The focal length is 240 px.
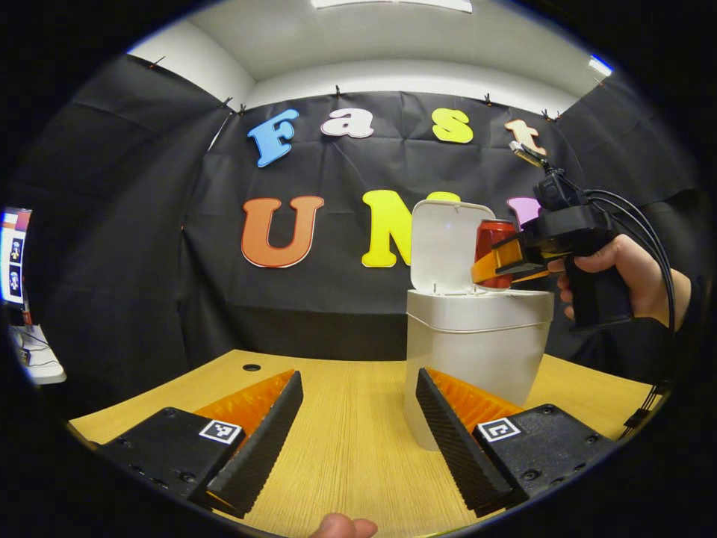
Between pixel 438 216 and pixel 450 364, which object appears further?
pixel 438 216

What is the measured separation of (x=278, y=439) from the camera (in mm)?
83

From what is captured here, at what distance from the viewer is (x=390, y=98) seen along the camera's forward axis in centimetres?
79.6

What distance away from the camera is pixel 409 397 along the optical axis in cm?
34.6

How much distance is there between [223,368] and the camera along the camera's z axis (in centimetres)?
52.2

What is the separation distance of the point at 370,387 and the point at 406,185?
72.3 centimetres

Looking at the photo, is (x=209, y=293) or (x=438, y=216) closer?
(x=438, y=216)

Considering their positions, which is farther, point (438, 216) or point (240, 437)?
point (438, 216)

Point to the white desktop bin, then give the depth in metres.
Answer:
[478,344], 0.227 metres

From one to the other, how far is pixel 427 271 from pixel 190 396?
0.568 m

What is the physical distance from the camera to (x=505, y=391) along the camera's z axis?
0.234 meters

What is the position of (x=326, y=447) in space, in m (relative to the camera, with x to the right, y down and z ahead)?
(-0.053, 0.314, 0.268)

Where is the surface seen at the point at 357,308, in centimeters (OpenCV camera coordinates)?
(-0.4, 13.7, 72.6)

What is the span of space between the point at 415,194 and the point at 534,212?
1.597ft

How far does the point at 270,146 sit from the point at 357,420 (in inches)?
40.75

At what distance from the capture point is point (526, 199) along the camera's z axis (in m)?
0.725

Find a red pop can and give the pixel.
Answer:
(494, 237)

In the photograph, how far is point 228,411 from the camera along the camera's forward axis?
80 millimetres

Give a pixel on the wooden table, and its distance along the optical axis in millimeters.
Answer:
(351, 441), 292 millimeters

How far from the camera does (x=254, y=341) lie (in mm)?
719
